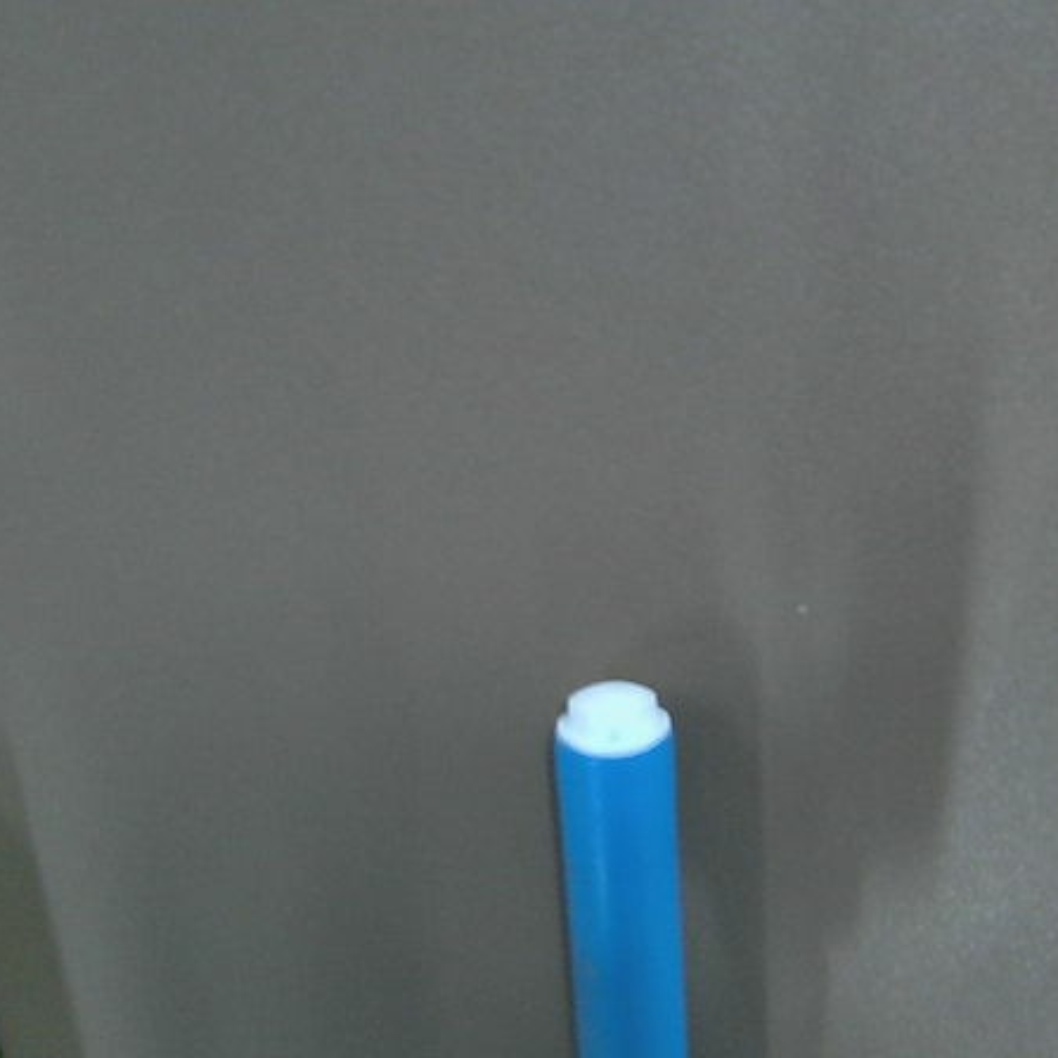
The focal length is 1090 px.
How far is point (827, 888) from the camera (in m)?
0.161
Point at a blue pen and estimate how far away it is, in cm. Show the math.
Position in the image: (614, 737)
Edges: (567, 911), (680, 906)
Span in pixels = sqrt((680 - 567)^2 + (911 - 906)^2) = 113 px
Actual span ≈ 1.6 cm
Distance = focal length * actual span / span in pixels = 1090 * 1.6 / 113 = 15.4 cm
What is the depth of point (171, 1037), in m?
0.176
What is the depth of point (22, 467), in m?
0.156
